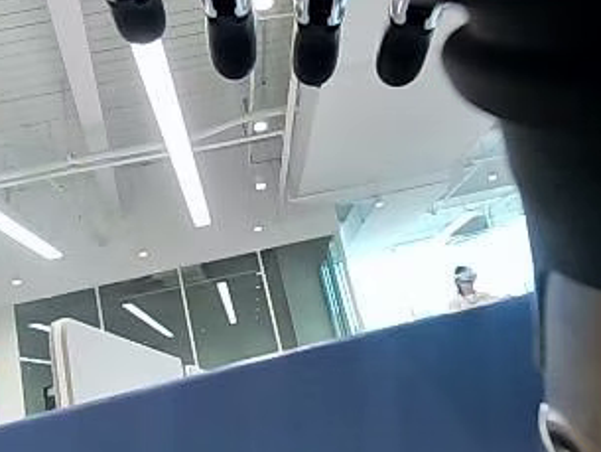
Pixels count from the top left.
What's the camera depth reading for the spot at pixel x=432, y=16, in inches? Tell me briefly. The depth is 6.2 inches.
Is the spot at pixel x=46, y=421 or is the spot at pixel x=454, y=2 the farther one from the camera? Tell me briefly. The spot at pixel x=46, y=421 sits farther back.
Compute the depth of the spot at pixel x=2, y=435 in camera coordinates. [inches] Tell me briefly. Depth: 5.3 inches.
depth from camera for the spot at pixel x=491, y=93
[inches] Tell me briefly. About 2.3 inches.
